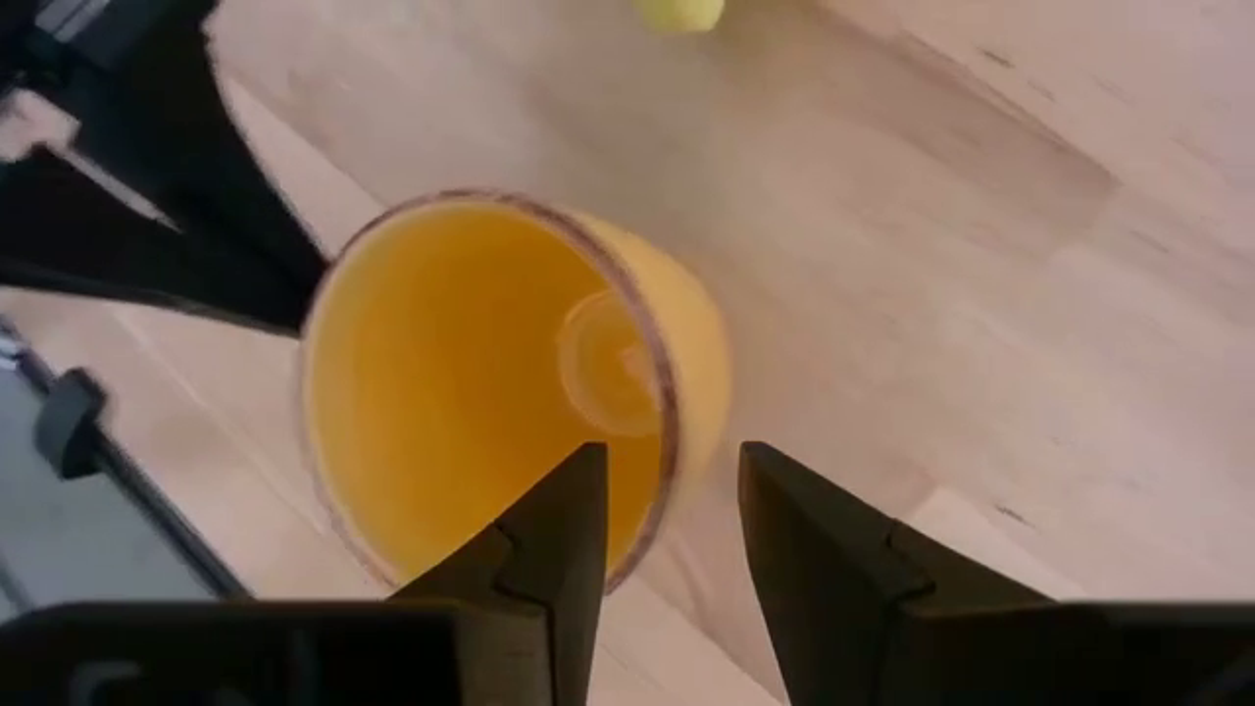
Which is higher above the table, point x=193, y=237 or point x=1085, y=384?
point x=193, y=237

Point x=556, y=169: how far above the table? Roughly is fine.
0 inches

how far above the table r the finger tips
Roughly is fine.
4 inches

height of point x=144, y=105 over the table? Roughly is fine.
5 inches

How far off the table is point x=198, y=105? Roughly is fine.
4 inches

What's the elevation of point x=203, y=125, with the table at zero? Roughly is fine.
4 inches

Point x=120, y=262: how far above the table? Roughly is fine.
5 inches

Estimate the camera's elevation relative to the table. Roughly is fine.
8 inches

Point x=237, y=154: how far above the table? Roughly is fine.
4 inches

